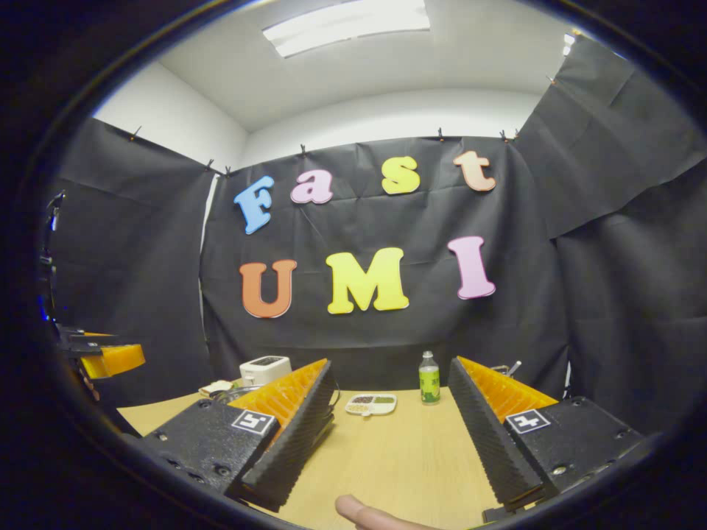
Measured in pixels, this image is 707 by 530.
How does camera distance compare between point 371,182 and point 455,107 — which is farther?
point 455,107

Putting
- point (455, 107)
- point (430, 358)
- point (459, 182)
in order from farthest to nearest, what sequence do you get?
1. point (455, 107)
2. point (459, 182)
3. point (430, 358)

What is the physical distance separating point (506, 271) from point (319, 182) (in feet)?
3.60

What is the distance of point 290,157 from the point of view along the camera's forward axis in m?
1.31

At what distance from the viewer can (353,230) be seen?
1.13 meters

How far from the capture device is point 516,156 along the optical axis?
3.248 ft

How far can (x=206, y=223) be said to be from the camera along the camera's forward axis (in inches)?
47.29

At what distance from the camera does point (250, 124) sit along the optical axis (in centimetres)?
192.0

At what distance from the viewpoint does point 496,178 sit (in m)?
1.00

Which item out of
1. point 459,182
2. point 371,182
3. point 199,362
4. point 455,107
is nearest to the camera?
point 199,362

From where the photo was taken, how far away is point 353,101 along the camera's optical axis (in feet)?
5.85

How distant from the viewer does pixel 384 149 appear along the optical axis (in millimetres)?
1244

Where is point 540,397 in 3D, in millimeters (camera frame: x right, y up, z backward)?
(84, -71, -67)

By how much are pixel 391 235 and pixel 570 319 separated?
94.9 cm

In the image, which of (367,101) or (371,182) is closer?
(371,182)

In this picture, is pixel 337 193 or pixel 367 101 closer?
pixel 337 193

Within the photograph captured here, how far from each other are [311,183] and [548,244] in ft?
4.21

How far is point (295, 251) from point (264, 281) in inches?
9.00

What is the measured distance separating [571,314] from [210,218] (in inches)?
76.60

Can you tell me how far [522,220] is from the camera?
0.90 meters

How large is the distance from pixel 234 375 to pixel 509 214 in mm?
1644

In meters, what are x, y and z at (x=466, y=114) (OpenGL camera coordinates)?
(0.875, 1.457, -1.426)

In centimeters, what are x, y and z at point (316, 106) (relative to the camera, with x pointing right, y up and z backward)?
(-45.6, 182.8, -188.0)
